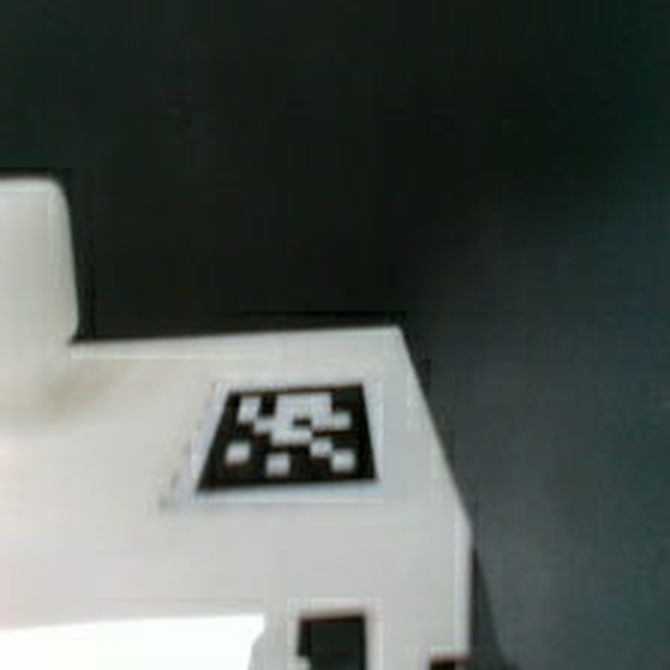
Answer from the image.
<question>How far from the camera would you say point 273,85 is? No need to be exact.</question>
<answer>About 0.10 m</answer>
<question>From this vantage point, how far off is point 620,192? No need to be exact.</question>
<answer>About 0.10 m</answer>
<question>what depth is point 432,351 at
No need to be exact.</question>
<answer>About 0.11 m</answer>
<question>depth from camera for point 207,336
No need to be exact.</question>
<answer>About 0.10 m</answer>
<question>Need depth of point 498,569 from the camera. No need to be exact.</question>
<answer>About 0.12 m</answer>
